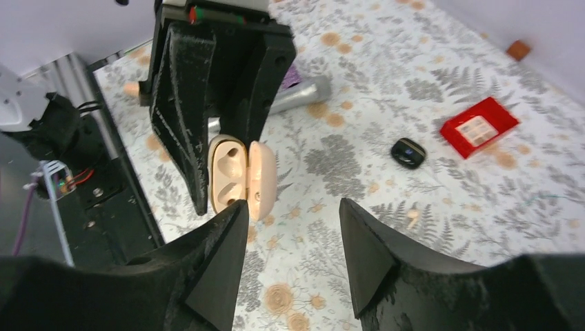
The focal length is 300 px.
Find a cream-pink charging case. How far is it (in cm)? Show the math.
Position in the image: (242, 169)
Endpoints: (210, 174), (276, 180)
Apparent size = √((276 − 210)² + (180 − 174)²) = 66 px
True size ≈ 4.1 cm
Distance from the camera = focal length × true size ÷ apparent size = 300 × 4.1 ÷ 66 = 18.6 cm
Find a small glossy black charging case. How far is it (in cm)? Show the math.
Position in the image: (407, 152)
Endpoints: (395, 144), (421, 163)
Apparent size = √((421 − 395)² + (163 − 144)²) = 32 px
True size ≈ 4.9 cm
Distance from the camera = focal length × true size ÷ apparent size = 300 × 4.9 ÷ 32 = 45.9 cm
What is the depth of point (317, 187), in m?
0.483
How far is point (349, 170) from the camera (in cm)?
49.1
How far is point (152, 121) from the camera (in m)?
0.216
